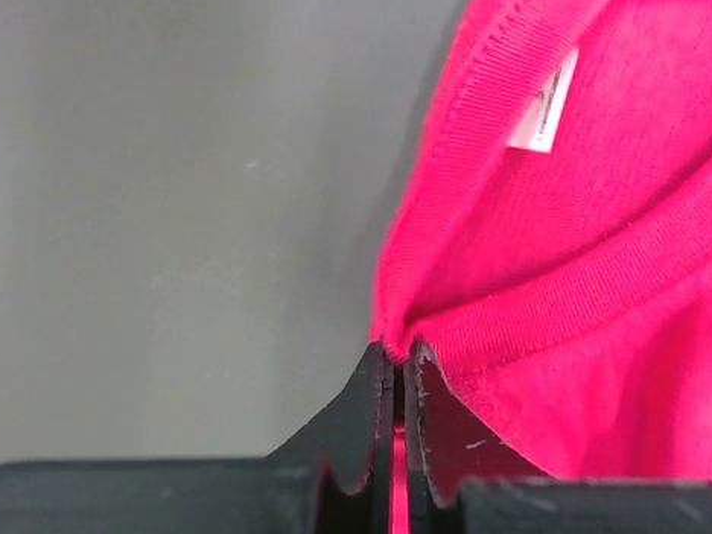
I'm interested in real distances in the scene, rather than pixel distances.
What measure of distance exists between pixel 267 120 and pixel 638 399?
121mm

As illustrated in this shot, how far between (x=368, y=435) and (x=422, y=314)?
2.71 inches

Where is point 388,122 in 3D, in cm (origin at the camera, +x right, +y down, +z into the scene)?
(0.9, -3.7, 15.4)

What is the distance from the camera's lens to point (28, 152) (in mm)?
165

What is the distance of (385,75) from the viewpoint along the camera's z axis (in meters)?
0.152

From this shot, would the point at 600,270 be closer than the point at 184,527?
No

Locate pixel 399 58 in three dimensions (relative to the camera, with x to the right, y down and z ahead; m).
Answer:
(0.011, -0.053, 0.152)

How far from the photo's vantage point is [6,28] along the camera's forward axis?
16.2cm

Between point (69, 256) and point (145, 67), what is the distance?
0.179 feet

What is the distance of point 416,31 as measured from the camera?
0.494ft

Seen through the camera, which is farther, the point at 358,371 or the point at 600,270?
the point at 600,270

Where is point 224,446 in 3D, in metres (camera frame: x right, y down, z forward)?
(-0.036, 0.050, 0.167)

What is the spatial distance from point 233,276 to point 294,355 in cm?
2.7

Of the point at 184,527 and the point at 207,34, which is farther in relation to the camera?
the point at 207,34

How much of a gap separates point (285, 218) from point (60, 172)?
0.203 ft

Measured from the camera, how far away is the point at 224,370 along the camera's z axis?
16.5 cm

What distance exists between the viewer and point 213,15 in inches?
6.13

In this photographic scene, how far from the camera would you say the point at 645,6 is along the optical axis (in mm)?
138

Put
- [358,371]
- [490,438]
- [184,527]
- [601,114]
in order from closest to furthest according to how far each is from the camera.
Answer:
[184,527]
[490,438]
[358,371]
[601,114]

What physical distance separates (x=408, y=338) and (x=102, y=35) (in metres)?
0.111

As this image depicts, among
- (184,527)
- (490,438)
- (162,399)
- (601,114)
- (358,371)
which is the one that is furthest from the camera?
(162,399)

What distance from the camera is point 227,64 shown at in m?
0.157

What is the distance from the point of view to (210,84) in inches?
6.20
